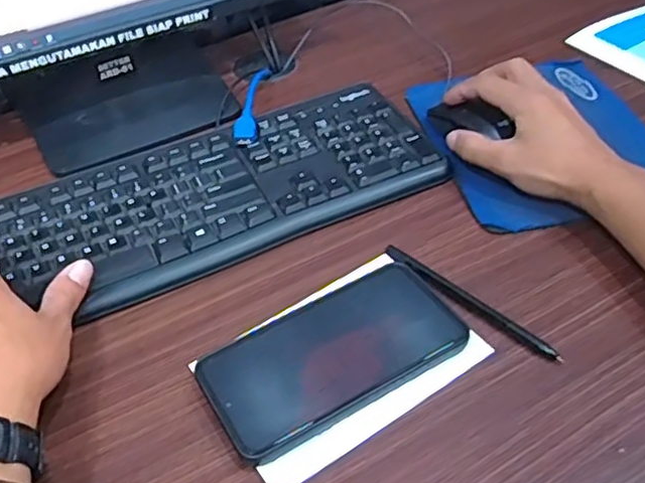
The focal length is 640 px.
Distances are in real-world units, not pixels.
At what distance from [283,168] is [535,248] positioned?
20.3 centimetres

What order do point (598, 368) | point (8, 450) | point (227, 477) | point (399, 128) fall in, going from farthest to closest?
point (399, 128) → point (598, 368) → point (227, 477) → point (8, 450)

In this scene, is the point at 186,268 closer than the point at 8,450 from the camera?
No

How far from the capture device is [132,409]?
15.52 inches

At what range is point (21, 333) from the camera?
1.198 ft

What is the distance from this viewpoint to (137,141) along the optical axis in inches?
23.17

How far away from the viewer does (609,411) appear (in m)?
0.379

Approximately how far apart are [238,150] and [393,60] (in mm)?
222

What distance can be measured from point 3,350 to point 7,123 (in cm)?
36.9

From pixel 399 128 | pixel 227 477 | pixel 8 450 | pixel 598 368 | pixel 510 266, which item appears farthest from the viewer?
pixel 399 128

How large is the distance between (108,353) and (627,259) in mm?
358

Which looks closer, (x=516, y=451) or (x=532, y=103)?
(x=516, y=451)

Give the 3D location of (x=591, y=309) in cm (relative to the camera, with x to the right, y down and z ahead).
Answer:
(17.5, 4.4, 42.9)

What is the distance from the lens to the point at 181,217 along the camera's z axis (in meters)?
0.488

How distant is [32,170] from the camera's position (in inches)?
22.72

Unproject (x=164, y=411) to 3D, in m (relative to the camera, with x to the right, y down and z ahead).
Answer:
(-0.098, 0.105, 0.392)

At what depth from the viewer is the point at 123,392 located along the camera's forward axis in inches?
15.87

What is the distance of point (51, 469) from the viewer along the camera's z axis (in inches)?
14.40

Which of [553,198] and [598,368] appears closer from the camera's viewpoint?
[598,368]

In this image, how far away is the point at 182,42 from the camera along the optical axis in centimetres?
72.1

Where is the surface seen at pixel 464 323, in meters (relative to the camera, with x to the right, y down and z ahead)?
(0.092, 0.054, 0.426)

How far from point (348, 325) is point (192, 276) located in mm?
126

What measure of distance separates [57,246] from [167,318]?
0.107 meters
